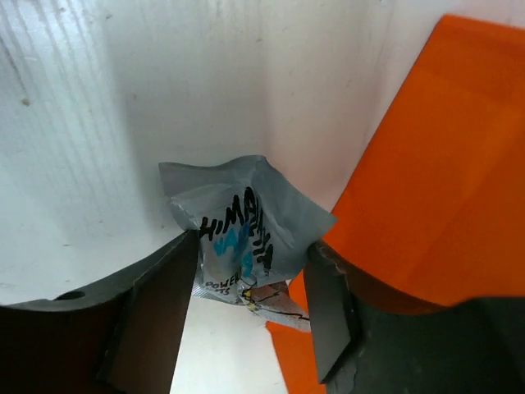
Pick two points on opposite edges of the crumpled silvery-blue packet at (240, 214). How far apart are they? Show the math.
Actual span ≈ 6.9 cm
Opposite edges: (222, 301), (254, 155)
Span in the image = √((254 − 222)² + (301 − 155)²) = 149 px
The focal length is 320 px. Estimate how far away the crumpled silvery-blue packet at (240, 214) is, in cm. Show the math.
Depth = focal length × actual span / span in the image = 320 × 6.9 / 149 = 14.8 cm
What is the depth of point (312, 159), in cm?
15.1
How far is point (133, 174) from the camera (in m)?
0.133
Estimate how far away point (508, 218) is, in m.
0.089
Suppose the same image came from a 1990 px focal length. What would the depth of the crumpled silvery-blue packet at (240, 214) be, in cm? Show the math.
Depth = focal length × actual span / span in the image = 1990 × 6.9 / 149 = 92.2 cm
